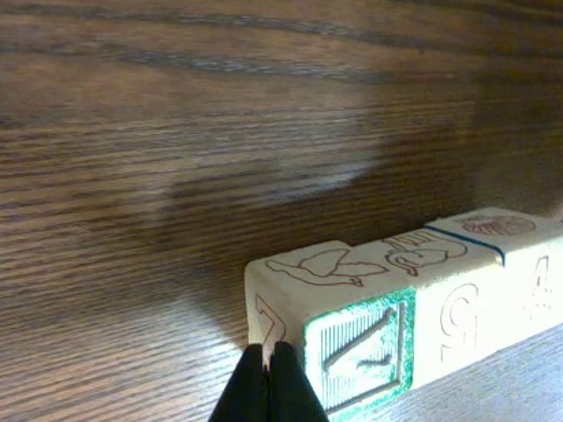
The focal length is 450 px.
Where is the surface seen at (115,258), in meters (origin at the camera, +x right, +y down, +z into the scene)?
(-0.037, 0.011, 0.097)

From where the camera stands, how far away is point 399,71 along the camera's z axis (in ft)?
0.410

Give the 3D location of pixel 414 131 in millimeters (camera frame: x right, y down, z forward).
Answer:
(40, -24, 133)

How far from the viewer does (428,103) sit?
0.437ft

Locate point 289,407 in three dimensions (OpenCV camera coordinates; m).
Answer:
(0.001, 0.030, 0.068)

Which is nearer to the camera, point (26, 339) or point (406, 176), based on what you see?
point (26, 339)

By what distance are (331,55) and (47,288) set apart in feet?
0.282

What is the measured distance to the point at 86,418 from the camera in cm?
10.3

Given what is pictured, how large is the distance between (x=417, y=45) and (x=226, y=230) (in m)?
0.075

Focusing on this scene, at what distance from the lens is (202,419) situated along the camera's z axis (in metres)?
0.119

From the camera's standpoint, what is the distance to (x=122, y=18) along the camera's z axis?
0.285 feet

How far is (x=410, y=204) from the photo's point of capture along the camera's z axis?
0.458 ft

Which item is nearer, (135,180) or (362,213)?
(135,180)

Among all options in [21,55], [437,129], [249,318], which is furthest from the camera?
[437,129]

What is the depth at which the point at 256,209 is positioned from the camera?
0.368ft

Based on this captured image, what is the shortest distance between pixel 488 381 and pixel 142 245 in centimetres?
16.5

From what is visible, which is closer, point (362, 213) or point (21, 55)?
point (21, 55)

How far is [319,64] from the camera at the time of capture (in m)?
0.112

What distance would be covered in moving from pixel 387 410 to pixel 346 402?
7.1cm

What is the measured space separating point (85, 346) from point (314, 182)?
0.068m

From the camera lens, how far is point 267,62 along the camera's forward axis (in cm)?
10.4

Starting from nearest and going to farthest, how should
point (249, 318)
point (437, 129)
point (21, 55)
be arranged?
point (21, 55), point (249, 318), point (437, 129)

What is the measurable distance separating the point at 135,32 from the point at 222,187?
1.51 inches
